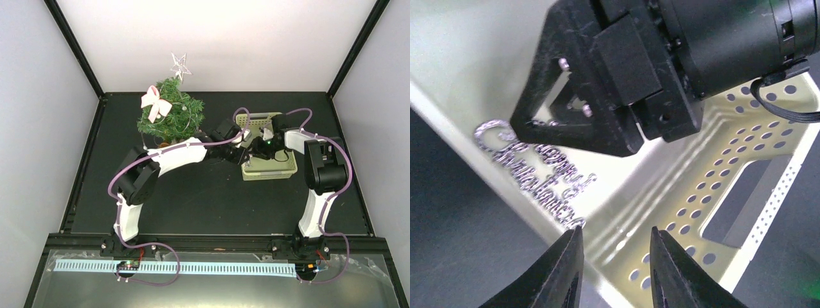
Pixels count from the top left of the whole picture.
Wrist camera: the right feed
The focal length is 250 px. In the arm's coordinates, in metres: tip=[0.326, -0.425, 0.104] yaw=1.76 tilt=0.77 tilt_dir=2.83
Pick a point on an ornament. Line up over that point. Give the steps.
Ornament: at (524, 176)
Where the gripper would land: (563, 226)
Offset right in the picture: about -0.030 m
Offset up in the picture: about 0.034 m
Picture right, in the arm's axes = (cos(yaw), sin(yaw)) = (cos(1.76), sin(1.76)) = (-0.188, 0.982)
Picture up, in the arm's axes = (-sin(yaw), cos(yaw)) = (-0.982, -0.188)
Move = offset right * picture right + offset up * picture up = -0.030 * (-0.188, 0.982) + 0.034 * (-0.982, -0.188) = (-0.028, -0.036) m
Target = tip + move = (0.326, -0.425) + (-0.028, -0.036) = (0.298, -0.461) m
Length of the move = sqrt((-0.028)^2 + (-0.036)^2) = 0.046 m
Lined up already (within 0.02 m)? 0.046 >= 0.02, so no
